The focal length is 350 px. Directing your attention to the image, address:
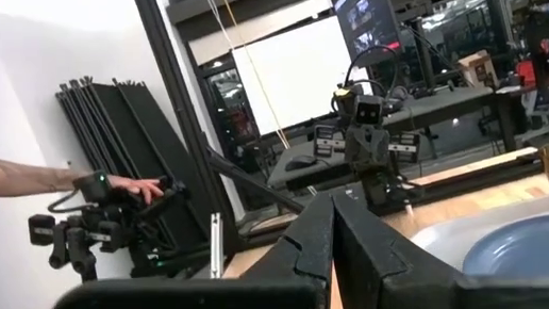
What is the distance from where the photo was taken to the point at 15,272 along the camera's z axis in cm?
296.2

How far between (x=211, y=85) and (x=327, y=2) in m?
1.409

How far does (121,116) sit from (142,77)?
92.4 centimetres

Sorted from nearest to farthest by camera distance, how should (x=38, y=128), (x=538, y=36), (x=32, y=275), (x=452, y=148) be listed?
(x=538, y=36)
(x=38, y=128)
(x=32, y=275)
(x=452, y=148)

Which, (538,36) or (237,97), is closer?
(538,36)

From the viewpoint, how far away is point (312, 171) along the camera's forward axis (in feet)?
3.667

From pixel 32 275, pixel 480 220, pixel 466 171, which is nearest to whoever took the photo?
pixel 480 220

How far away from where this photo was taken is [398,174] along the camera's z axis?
82.3 cm

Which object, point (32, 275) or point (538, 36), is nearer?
point (538, 36)

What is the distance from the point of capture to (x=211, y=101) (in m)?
3.613

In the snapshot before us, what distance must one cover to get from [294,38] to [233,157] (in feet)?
4.488

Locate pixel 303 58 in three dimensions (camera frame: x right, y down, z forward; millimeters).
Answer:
(267, -866, 3065)

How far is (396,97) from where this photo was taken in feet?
4.662

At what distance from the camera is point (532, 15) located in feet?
6.159

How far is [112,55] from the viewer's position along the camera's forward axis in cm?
335.6

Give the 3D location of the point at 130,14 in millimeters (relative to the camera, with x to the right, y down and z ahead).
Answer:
(-1496, -1460, 3655)

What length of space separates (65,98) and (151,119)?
2.174 feet

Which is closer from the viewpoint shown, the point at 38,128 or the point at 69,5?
the point at 38,128

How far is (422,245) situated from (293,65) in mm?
2709

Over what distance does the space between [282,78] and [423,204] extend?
8.290 feet

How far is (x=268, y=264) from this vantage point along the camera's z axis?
0.063m

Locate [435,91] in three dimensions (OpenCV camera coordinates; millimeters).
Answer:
(621, -244, 1274)

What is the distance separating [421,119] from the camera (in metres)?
1.064
